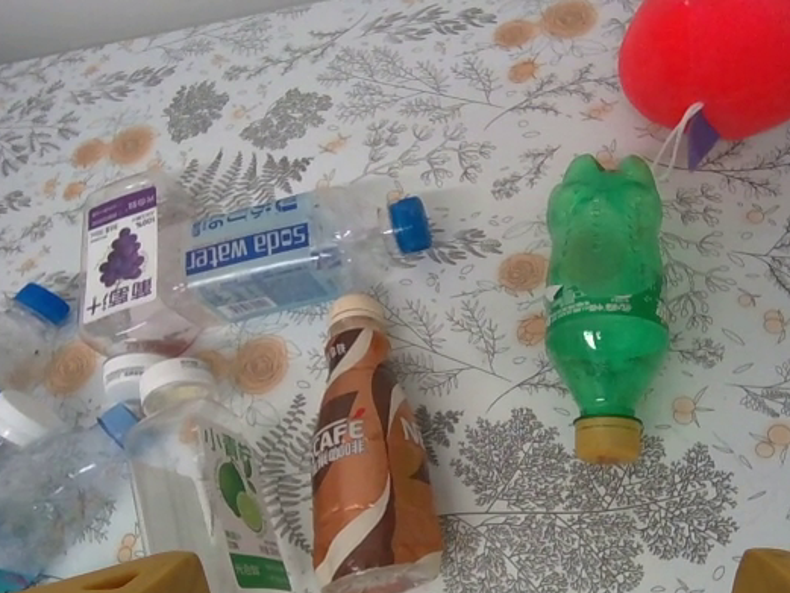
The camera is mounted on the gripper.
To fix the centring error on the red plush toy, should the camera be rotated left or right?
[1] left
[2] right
[2] right
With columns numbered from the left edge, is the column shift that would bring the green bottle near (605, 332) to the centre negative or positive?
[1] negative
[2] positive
[1] negative
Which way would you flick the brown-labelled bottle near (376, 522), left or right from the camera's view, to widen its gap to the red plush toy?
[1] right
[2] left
[2] left
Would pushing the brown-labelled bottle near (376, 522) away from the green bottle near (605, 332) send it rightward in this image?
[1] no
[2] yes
[1] no
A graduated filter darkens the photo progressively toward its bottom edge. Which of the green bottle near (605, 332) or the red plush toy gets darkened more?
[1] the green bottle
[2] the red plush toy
[1] the green bottle
